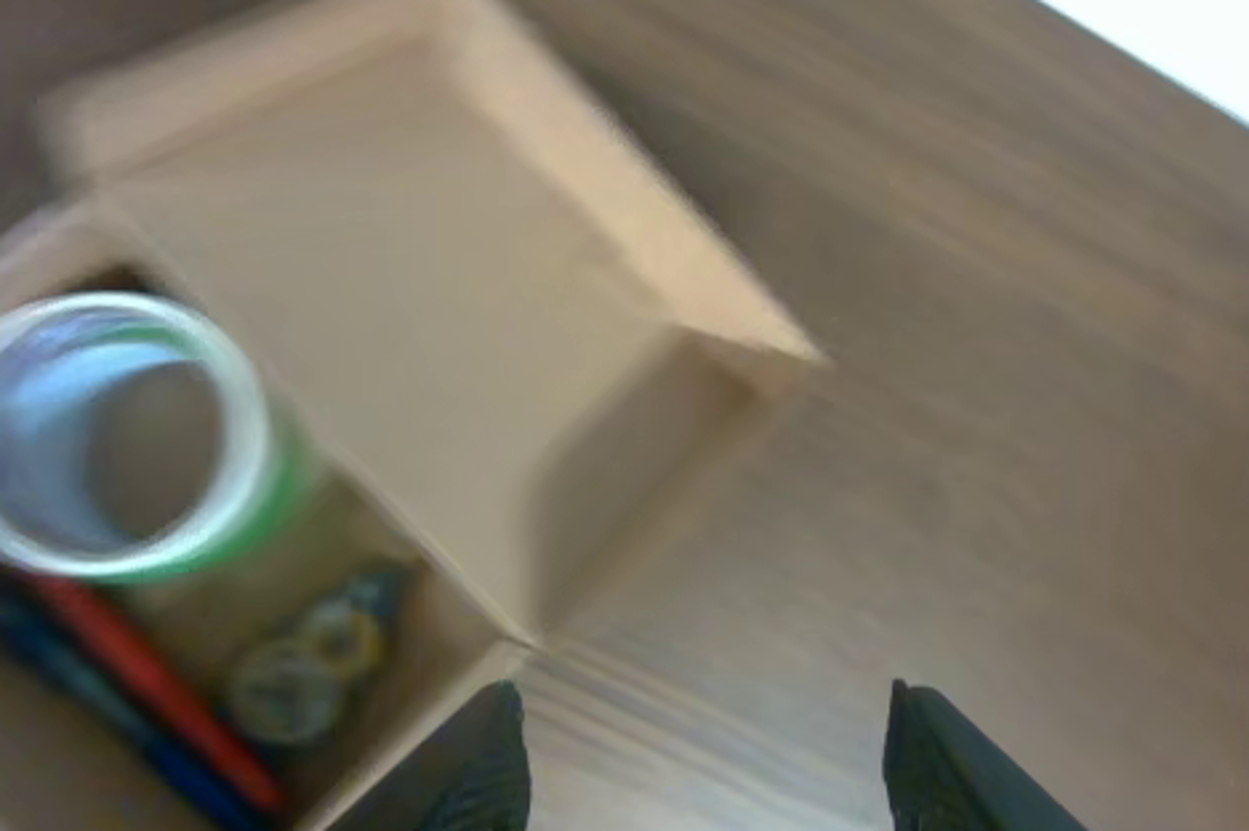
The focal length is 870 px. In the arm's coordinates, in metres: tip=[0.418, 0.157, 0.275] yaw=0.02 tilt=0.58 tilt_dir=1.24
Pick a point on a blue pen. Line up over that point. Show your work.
Blue pen: at (41, 648)
Going straight down, the gripper lands at: (567, 566)
Offset right in the picture ≈ -0.186 m
Offset up in the picture ≈ -0.026 m
Picture right, in the arm's axes = (cos(yaw), sin(yaw)) = (cos(0.02), sin(0.02)) = (1.000, 0.020)
Picture up, in the arm's axes = (-sin(yaw), cos(yaw)) = (-0.020, 1.000)
Move = offset right × picture right + offset up × picture up = -0.186 × (1.000, 0.020) + (-0.026) × (-0.020, 1.000) = (-0.185, -0.030) m
Target = tip + move = (0.418, 0.157) + (-0.185, -0.030) = (0.233, 0.127) m
Distance to move = √((-0.185)² + (-0.030)²) = 0.187 m
Lined up before the move (within 0.02 m)? 0.187 ≥ 0.02, so no
